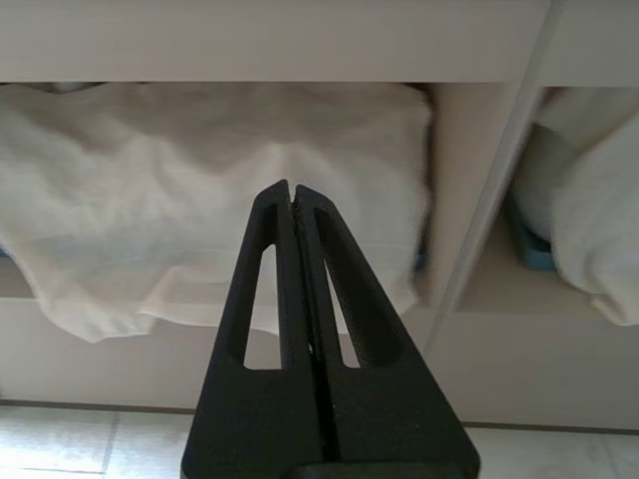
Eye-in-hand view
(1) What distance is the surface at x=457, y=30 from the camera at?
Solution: Approximately 20.4 inches
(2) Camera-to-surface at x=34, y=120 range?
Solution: Approximately 31.1 inches
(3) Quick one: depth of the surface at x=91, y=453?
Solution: Approximately 41.7 inches
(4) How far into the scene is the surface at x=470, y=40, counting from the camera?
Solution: Approximately 20.7 inches
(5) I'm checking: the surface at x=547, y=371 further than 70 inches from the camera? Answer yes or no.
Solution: No
